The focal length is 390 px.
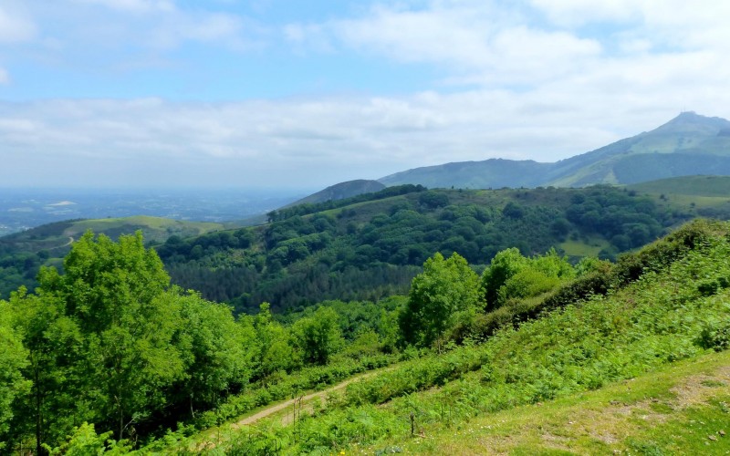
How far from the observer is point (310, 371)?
42625 mm

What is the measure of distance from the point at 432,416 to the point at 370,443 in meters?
3.03

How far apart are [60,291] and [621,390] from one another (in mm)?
25332

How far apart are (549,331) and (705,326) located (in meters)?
8.09

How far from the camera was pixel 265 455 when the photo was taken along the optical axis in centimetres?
1127

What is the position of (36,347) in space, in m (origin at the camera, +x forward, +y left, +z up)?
(20.62, 17.43, -6.31)

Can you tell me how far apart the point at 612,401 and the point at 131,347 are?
21.9 m

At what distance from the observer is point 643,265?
27.4 metres

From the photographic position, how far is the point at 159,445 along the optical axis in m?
11.8

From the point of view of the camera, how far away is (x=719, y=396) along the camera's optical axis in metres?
10.4

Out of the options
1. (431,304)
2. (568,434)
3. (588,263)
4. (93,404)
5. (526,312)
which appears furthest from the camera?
(588,263)

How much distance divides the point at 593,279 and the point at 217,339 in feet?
96.4

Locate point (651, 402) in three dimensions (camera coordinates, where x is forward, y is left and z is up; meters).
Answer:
(10.73, -7.91, -4.82)

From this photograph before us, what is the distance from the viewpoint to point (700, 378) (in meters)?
11.4

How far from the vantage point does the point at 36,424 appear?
20.8m

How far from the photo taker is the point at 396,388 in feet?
76.5

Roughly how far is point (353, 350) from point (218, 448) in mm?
42589

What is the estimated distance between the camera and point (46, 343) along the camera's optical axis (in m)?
20.8

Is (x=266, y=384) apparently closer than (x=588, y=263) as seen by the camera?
Yes

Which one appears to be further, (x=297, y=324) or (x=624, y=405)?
(x=297, y=324)

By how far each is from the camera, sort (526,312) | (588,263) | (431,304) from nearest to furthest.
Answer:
(526,312), (431,304), (588,263)

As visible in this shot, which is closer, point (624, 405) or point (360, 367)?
point (624, 405)

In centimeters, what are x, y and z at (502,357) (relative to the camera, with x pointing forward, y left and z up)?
(2173, -767, -721)
